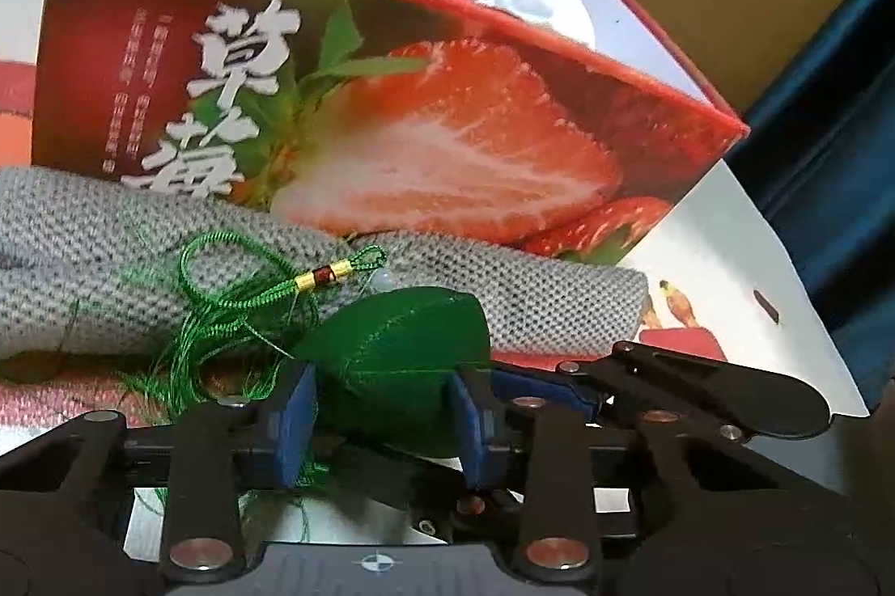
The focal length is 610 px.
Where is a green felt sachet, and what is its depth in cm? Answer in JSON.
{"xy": [383, 356], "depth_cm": 15.5}
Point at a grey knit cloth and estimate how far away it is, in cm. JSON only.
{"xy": [77, 250], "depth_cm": 16.7}
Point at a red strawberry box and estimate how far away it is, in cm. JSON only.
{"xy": [324, 89], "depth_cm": 18.8}
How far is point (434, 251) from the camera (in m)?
0.250
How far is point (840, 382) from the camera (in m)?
0.432
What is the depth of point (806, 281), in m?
0.529
